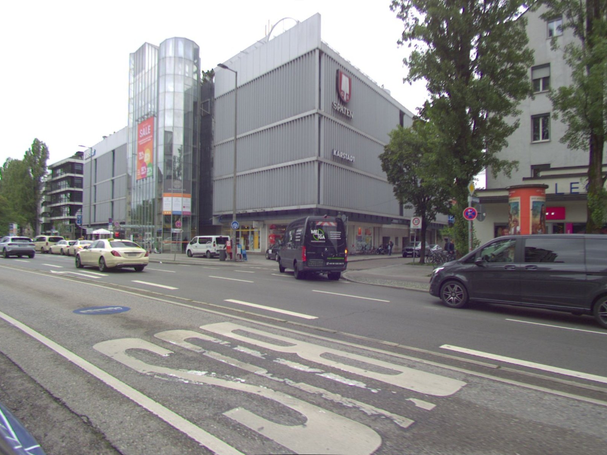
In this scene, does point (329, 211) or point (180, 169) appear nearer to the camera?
point (329, 211)

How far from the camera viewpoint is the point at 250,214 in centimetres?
3834

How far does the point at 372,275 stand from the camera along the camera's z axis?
19.6 meters

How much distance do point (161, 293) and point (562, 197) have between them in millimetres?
20935

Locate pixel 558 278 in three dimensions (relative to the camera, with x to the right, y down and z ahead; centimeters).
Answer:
(538, 105, 803)

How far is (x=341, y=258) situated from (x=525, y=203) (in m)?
8.01

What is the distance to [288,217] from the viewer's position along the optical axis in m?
35.4

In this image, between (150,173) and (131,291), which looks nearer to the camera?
(131,291)

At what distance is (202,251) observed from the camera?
3346 cm

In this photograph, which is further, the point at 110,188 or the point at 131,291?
the point at 110,188

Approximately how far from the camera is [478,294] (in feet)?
30.0

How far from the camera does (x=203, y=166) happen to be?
1857 inches

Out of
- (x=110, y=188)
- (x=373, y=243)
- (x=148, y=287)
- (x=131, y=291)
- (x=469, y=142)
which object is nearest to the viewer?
(x=131, y=291)

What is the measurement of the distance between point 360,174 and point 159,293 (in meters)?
30.0

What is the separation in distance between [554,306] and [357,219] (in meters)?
31.6

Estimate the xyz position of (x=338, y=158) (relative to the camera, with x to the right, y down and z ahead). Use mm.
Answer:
(3181, -6093, 34332)

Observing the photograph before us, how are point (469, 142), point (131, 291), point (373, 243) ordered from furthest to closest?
1. point (373, 243)
2. point (469, 142)
3. point (131, 291)

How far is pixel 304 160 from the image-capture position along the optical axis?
33.1 metres

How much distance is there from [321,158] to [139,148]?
25.7 meters

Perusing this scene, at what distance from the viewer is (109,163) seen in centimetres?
7178

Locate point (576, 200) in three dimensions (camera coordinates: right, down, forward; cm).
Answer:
(1464, -143, 2040)

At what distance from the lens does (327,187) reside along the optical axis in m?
33.2

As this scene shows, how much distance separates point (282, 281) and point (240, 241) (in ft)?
88.5
